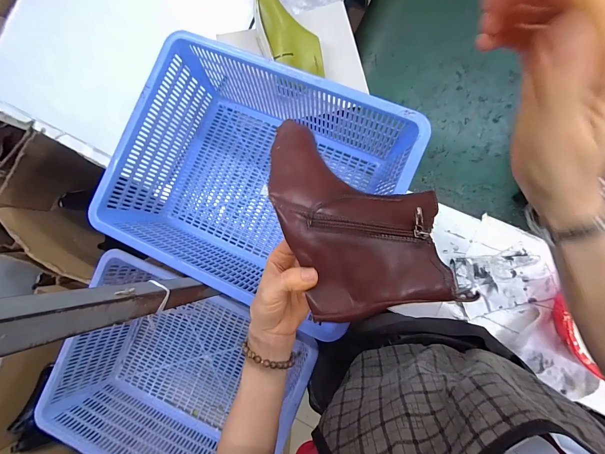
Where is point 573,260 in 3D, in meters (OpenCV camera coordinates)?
(0.219, 0.027, 0.227)

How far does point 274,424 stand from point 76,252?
114.9 centimetres

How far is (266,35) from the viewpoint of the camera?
578 millimetres

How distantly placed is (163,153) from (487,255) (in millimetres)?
658

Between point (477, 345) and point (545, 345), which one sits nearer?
point (477, 345)

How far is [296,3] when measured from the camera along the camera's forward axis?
645 millimetres

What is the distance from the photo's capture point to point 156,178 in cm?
56.8

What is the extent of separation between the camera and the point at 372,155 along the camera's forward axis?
1.849 feet

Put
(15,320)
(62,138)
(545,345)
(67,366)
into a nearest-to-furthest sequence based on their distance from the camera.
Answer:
(15,320) → (545,345) → (67,366) → (62,138)

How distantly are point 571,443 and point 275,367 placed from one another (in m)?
0.254

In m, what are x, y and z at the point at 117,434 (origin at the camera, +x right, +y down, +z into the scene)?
(-0.386, 0.433, 0.585)

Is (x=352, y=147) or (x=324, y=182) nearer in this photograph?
(x=324, y=182)

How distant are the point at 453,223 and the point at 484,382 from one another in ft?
1.280

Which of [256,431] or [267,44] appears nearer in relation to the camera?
[256,431]

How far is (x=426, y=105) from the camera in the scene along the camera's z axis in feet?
2.036

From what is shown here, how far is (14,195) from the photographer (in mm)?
995

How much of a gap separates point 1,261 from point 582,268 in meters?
1.725

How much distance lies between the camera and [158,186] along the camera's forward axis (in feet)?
1.911

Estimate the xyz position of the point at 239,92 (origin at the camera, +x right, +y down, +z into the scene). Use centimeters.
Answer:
(-13.0, -27.9, 58.4)

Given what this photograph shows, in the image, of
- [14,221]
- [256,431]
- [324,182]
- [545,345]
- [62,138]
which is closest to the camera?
[324,182]

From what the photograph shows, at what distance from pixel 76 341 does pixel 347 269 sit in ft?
2.018

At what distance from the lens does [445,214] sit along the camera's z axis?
547 millimetres

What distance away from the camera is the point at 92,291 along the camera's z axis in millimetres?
263
